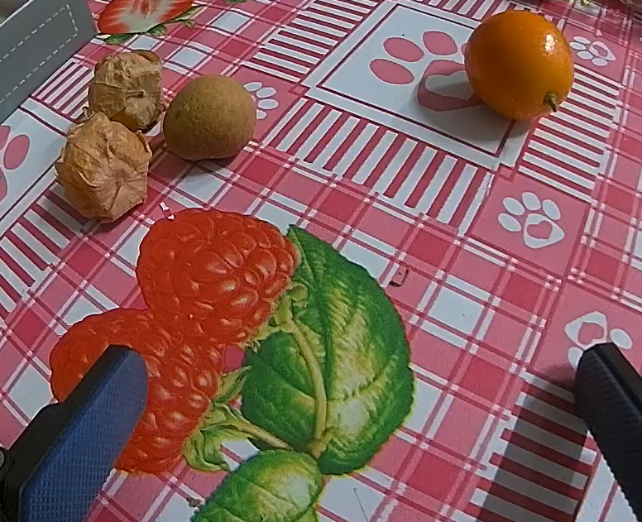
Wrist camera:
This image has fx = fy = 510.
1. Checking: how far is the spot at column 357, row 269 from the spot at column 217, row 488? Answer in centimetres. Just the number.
6.4
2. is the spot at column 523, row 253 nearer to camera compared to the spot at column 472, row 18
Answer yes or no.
yes
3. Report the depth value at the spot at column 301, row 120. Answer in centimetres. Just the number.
15.7
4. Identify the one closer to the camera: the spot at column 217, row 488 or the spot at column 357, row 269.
spot at column 217, row 488
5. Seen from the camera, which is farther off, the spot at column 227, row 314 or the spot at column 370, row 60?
spot at column 370, row 60
